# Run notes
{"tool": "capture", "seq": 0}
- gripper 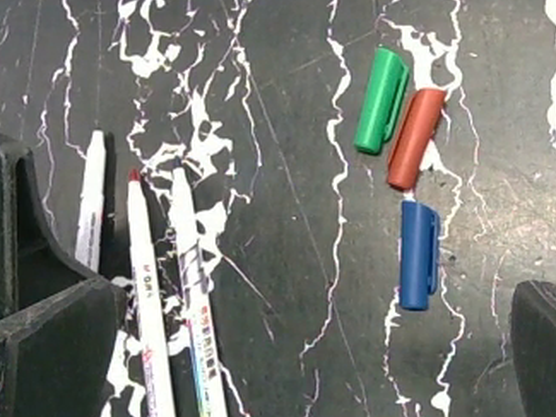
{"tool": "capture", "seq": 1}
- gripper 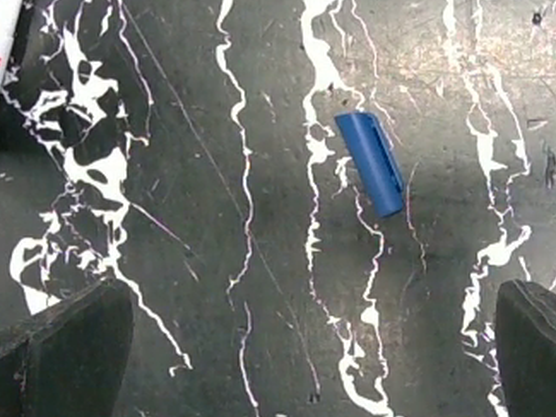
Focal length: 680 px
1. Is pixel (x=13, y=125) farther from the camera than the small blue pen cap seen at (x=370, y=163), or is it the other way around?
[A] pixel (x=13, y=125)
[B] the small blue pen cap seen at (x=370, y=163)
A
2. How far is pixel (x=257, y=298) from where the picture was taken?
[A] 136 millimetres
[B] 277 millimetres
B
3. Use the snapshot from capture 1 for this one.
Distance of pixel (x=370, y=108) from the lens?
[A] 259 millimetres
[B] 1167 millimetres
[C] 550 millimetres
A
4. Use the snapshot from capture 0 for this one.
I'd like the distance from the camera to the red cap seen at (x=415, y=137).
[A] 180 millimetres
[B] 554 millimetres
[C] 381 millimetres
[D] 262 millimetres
D
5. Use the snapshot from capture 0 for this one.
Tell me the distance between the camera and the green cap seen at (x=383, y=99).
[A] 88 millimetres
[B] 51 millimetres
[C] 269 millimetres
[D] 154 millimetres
C
